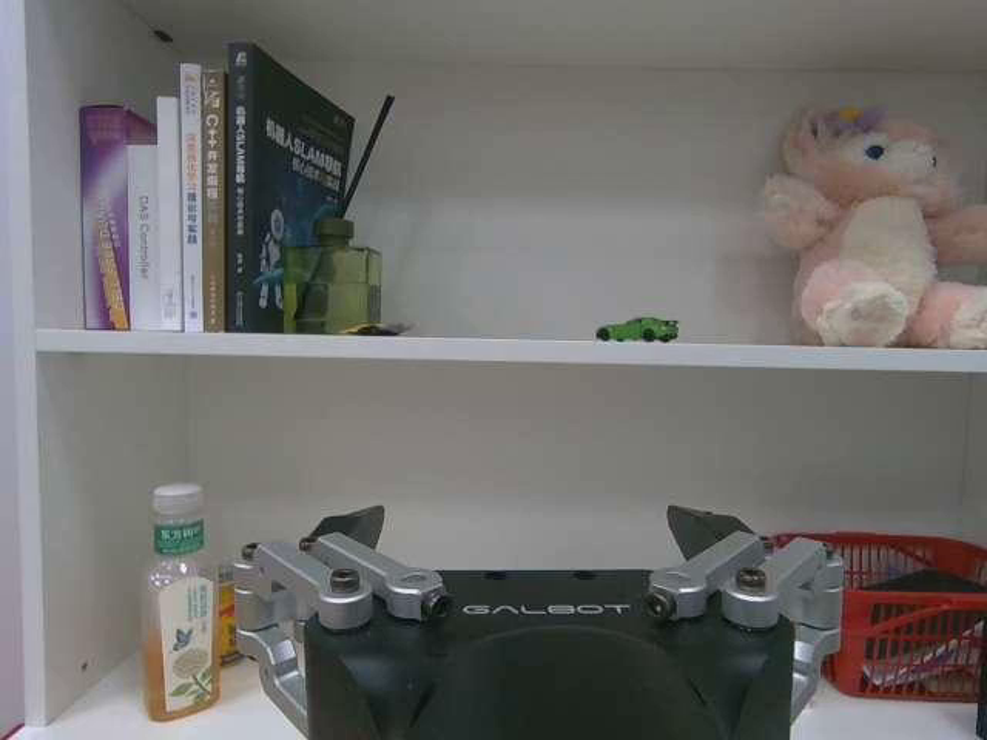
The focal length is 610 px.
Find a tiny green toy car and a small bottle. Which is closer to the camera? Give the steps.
Tiny green toy car: at (653, 324), depth ≈ 58.9 cm
Small bottle: at (179, 581), depth ≈ 53.5 cm
Compare the depths: 53.5 < 58.9
Answer: small bottle
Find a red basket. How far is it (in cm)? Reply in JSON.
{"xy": [913, 646], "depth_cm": 58.3}
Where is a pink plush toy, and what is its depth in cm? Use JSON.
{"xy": [869, 211], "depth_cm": 61.9}
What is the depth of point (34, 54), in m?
0.500
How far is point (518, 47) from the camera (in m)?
0.670
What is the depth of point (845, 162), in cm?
63.6
